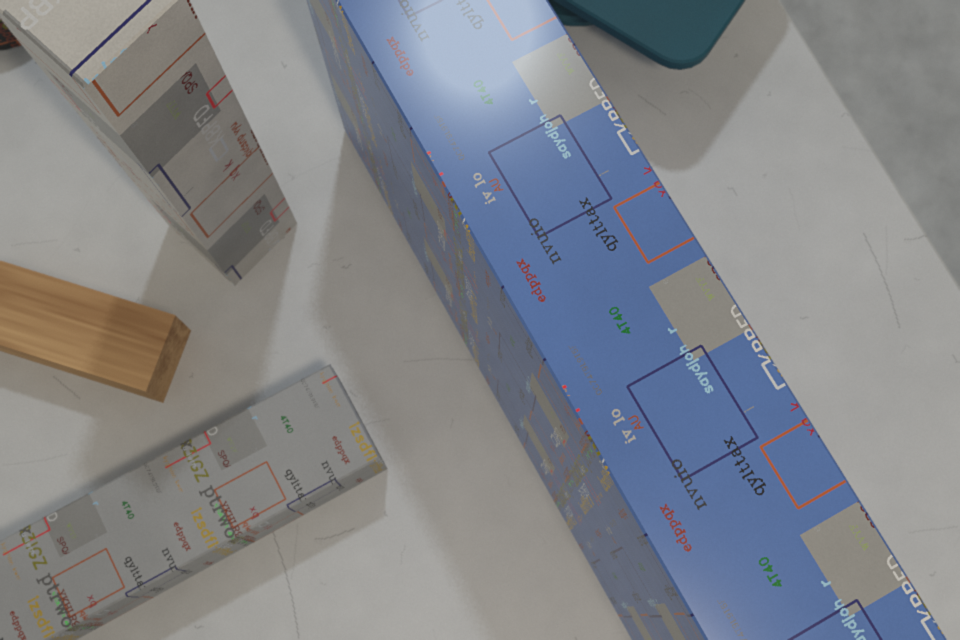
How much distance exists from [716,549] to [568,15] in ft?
1.026

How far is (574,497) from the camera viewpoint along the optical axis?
44.1 cm

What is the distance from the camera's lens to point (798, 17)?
5.013ft

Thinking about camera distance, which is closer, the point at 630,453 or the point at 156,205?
the point at 630,453

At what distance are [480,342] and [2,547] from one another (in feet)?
0.675

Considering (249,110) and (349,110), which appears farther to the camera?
(249,110)

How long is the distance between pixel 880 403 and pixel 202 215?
29.8 centimetres

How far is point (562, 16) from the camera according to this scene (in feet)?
1.857

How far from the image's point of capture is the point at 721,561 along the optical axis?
33.0cm

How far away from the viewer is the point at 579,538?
19.56 inches

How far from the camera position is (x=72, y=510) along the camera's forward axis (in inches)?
19.00

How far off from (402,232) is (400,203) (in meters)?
0.056

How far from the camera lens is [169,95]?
38.0 centimetres

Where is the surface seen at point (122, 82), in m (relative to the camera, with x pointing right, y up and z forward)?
(-0.104, 0.069, 0.354)

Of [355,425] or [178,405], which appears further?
[178,405]

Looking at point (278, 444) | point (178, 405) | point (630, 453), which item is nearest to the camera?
point (630, 453)

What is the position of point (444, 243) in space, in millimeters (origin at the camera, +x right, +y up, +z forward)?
(-12, 27, 423)

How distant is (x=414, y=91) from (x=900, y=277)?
27.9 centimetres

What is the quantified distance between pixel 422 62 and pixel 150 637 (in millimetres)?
281

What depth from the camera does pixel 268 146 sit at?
560 millimetres

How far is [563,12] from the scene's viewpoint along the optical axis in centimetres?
56.6

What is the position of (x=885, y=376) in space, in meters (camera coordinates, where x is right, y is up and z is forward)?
(0.178, -0.025, 0.532)

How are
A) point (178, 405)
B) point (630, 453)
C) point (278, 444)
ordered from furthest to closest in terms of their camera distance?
point (178, 405), point (278, 444), point (630, 453)
